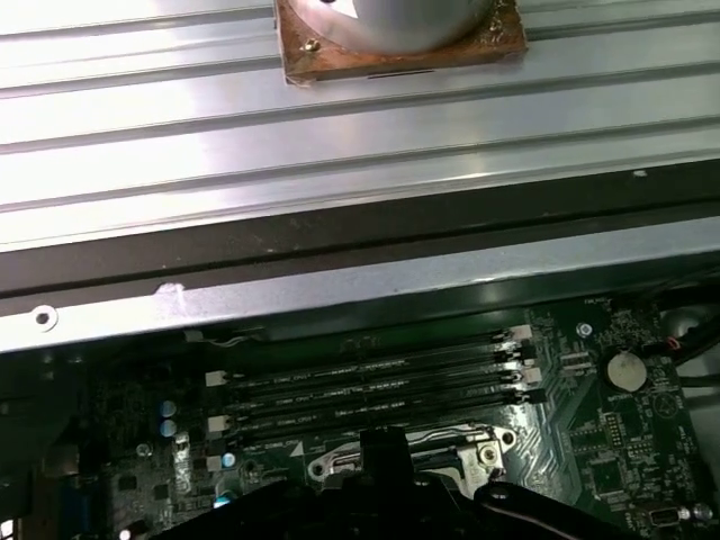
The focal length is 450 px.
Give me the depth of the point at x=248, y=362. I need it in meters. 0.224 meters
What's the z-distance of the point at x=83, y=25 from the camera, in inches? 11.4 inches
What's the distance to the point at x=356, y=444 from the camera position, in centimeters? 21.6 centimeters
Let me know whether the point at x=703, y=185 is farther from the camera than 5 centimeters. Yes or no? yes
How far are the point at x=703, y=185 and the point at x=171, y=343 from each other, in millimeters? 182 millimeters
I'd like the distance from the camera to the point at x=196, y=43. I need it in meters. 0.289 meters
